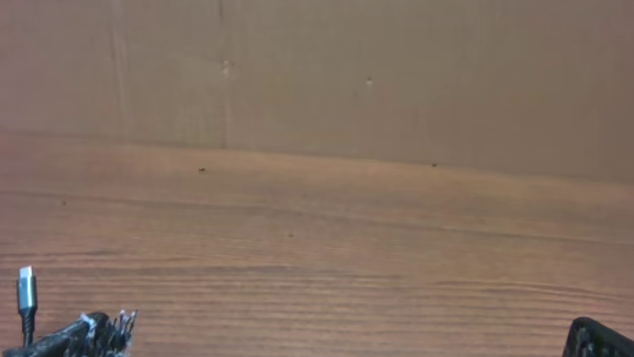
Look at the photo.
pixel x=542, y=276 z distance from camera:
0.406 m
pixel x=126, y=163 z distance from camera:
0.591 m
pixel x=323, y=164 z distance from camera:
0.609 m
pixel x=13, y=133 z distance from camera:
0.666 m
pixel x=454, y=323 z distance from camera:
0.351 m
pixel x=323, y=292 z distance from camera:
0.379 m
